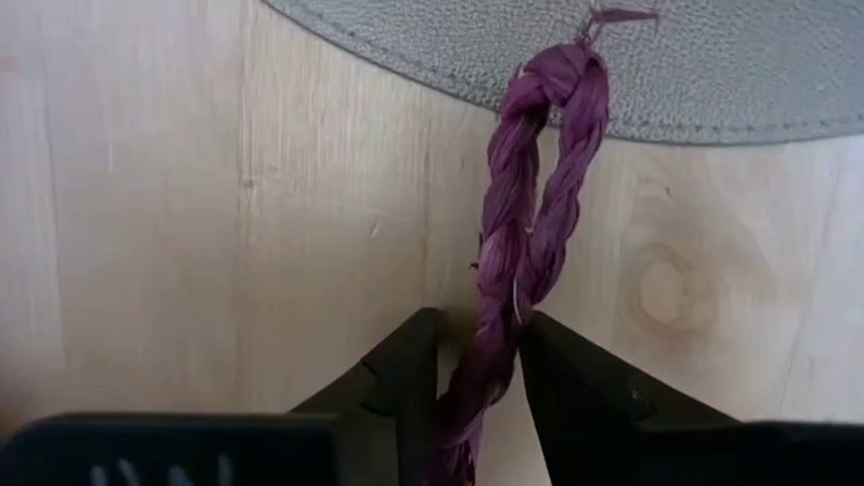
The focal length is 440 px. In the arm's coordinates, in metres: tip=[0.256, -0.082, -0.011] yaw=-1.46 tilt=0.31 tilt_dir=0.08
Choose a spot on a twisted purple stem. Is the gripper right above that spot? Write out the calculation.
Twisted purple stem: pixel (520, 243)
Going straight down, the gripper lands at: (476, 323)
Gap right in the picture ~ 0.008 m
Gap up in the picture ~ 0.020 m
Picture right, in the arm's axes = (cos(yaw), sin(yaw)) = (cos(-1.46), sin(-1.46)) = (0.111, -0.994)
Picture up, in the arm's axes = (-sin(yaw), cos(yaw)) = (0.994, 0.111)
Move = gap right * picture right + gap up * picture up = 0.008 * (0.111, -0.994) + 0.020 * (0.994, 0.111) = (0.021, -0.006) m
New position = tip + move = (0.256, -0.082) + (0.021, -0.006) = (0.277, -0.088) m
Length of the move = sqrt(0.021**2 + (-0.006)**2) = 0.022 m
Lined up (within 0.02 m)? 0.022 >= 0.02, so no
